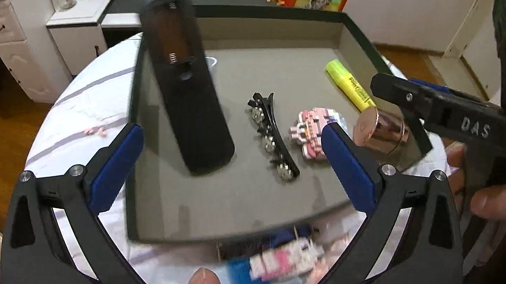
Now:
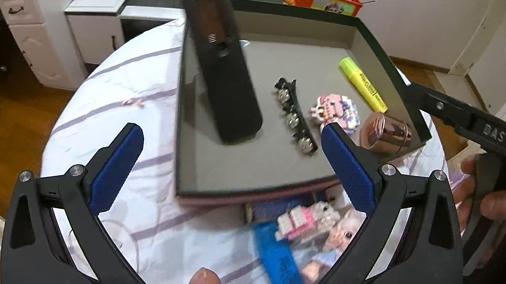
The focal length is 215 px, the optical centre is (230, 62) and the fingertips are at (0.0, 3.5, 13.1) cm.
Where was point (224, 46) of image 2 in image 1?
[187, 67]
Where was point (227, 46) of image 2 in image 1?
[190, 67]
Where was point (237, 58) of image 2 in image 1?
[202, 80]
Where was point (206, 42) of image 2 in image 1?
[167, 62]
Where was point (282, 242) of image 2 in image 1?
[258, 279]
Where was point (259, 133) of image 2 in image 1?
[231, 160]
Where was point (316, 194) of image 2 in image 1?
[297, 228]
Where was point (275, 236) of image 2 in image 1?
[249, 275]
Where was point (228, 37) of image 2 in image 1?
[192, 56]
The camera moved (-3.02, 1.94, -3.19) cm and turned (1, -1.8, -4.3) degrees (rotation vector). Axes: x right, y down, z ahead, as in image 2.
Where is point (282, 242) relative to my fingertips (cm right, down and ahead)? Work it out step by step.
Same point in image 1: (258, 279)
Lens distortion: too large to triangulate
Depth by eye ≈ 12.4 cm
Right of the camera ≈ 4.2 cm
Down from the camera ≈ 14.5 cm
From the fingertips = (right, down, depth) − fingertips = (4.2, 14.5, 12.4) − (0.0, 3.5, 13.1) = (4.2, 11.0, -0.7) cm
If I closed now, would that point be between the fingertips? no
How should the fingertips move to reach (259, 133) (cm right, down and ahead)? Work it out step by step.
Same point in image 1: (231, 160)
Lens distortion: too large to triangulate
Depth by eye ≈ 20.8 cm
Right of the camera ≈ 3.0 cm
Down from the camera ≈ 7.2 cm
From the fingertips = (right, down, depth) − fingertips = (3.0, 7.2, 20.8) − (0.0, 3.5, 13.1) = (3.0, 3.7, 7.7) cm
If I closed now, would that point be between the fingertips? no
